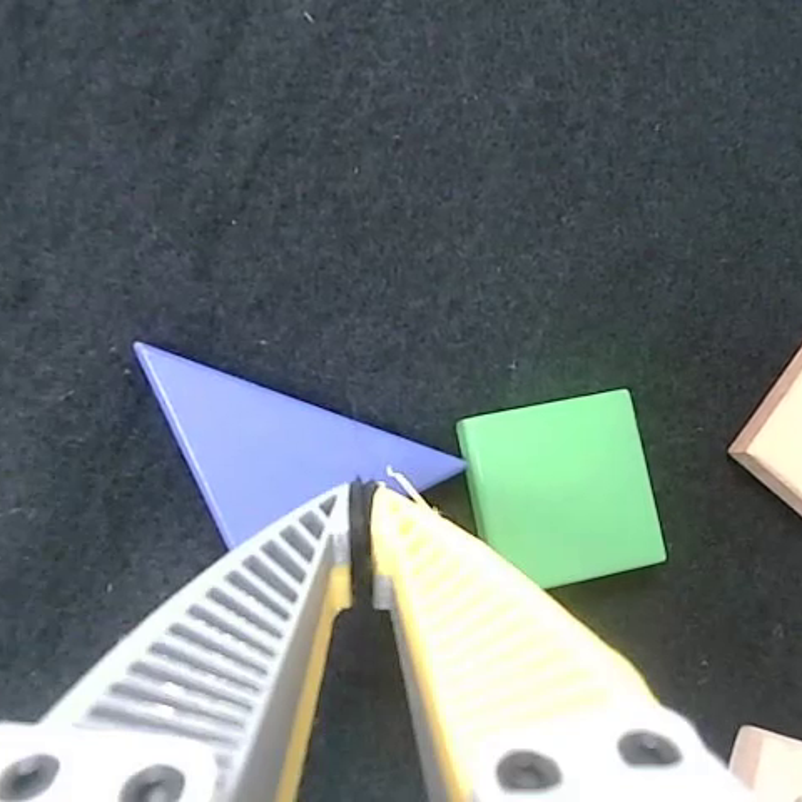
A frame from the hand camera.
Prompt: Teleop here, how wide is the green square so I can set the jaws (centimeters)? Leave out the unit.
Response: 3.6

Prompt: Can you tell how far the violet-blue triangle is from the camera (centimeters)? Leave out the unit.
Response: 14.0

